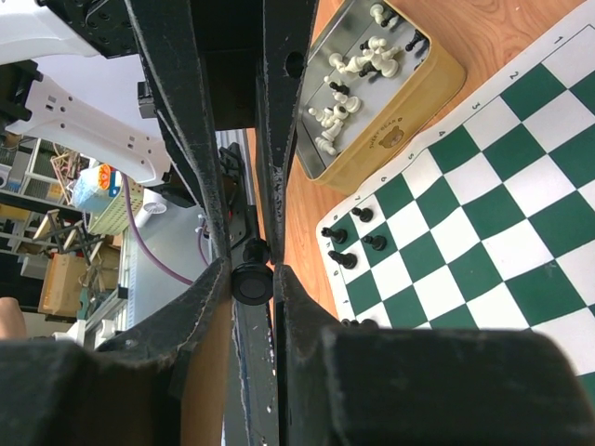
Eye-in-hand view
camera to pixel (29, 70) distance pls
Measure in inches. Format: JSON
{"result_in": 15}
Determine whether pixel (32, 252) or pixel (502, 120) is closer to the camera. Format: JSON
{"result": "pixel (502, 120)"}
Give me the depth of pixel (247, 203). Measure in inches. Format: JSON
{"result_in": 25}
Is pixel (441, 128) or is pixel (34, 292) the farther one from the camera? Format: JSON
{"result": "pixel (34, 292)"}
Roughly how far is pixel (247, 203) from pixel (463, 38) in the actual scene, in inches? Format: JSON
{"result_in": 14}
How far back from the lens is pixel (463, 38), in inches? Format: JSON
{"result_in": 16}
